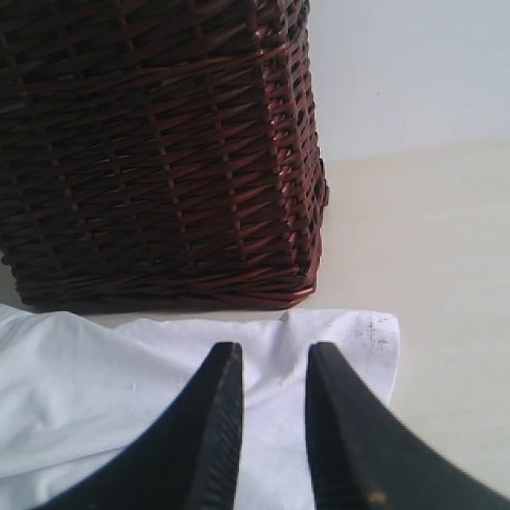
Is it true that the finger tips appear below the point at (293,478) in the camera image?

No.

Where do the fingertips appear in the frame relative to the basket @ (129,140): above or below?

The fingertips appear below the basket @ (129,140) in the frame.

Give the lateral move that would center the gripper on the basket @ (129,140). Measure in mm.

Looks like 99 mm left.

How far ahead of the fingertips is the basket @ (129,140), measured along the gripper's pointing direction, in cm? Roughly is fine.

Close to 27 cm.

